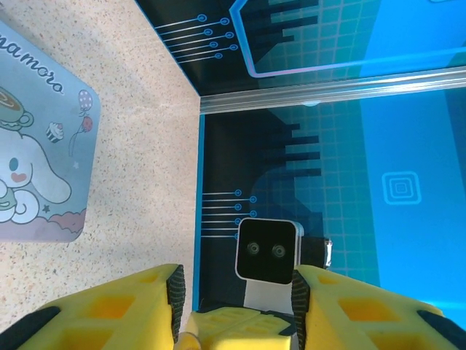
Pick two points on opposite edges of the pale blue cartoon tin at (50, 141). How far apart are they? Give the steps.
Actual size ≈ 13.0 cm
Edge pixels: (50, 57), (50, 241)
Size in pixels = 241 - 57 = 184 px
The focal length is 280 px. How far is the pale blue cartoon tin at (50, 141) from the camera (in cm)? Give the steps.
Depth = focal length * actual size / size in pixels = 280 * 13.0 / 184 = 19.8 cm
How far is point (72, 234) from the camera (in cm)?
21.4
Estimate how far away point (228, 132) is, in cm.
78.8
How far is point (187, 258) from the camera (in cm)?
61.1
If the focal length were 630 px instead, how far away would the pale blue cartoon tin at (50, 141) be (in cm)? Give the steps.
Depth = focal length * actual size / size in pixels = 630 * 13.0 / 184 = 44.5 cm
